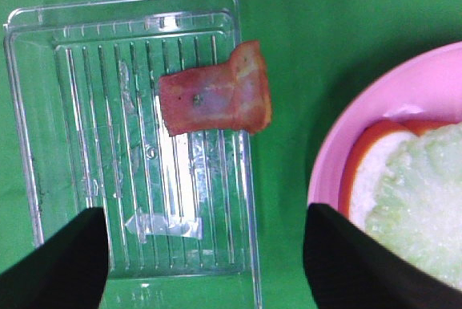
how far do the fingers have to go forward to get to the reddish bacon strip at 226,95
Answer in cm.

around 14.9 cm

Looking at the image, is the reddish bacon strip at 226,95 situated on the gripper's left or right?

right

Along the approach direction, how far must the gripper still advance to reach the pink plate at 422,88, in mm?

around 137 mm

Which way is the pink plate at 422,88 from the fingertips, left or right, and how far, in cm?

right by 13.8 cm

